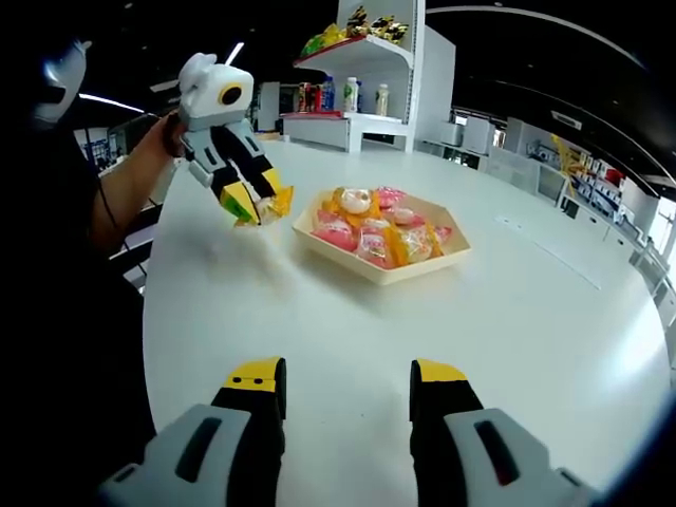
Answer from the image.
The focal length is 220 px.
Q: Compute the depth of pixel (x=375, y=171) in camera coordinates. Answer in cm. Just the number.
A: 58.1
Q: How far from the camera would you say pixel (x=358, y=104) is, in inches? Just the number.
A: 38.1
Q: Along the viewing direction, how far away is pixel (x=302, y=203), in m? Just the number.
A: 0.369
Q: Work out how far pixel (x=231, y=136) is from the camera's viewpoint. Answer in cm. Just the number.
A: 20.2
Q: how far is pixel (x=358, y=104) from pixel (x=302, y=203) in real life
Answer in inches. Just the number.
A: 36.5
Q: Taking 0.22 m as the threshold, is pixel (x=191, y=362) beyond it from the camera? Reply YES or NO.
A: NO
